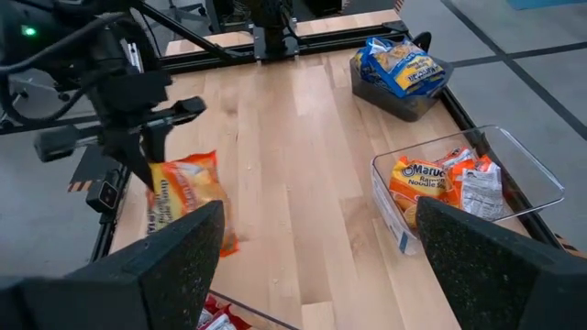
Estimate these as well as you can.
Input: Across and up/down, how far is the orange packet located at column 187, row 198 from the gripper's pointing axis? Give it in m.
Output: 0.138 m left, then 0.107 m down.
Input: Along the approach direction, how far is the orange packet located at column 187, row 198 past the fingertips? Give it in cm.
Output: ~22.2 cm.
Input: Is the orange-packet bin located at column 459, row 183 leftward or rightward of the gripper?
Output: Right.
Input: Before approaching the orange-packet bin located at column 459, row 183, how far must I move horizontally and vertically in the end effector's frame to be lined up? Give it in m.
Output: 0.220 m right, then 0.113 m down.
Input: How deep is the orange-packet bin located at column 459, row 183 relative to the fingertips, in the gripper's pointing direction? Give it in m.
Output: ~0.279 m.
